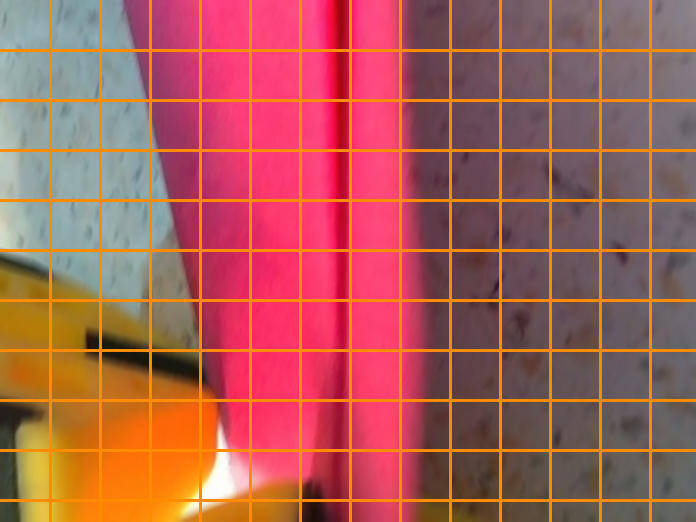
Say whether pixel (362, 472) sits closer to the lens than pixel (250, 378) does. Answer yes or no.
Yes
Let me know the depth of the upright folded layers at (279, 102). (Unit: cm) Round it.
10 cm
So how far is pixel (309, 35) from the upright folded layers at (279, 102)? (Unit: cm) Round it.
1 cm
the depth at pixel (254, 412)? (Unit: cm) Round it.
11 cm
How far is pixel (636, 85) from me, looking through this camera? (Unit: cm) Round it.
7 cm
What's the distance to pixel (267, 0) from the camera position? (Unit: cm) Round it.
10 cm
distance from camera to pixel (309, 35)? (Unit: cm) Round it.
9 cm
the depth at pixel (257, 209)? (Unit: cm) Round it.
10 cm
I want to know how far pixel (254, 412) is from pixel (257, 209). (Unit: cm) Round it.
3 cm
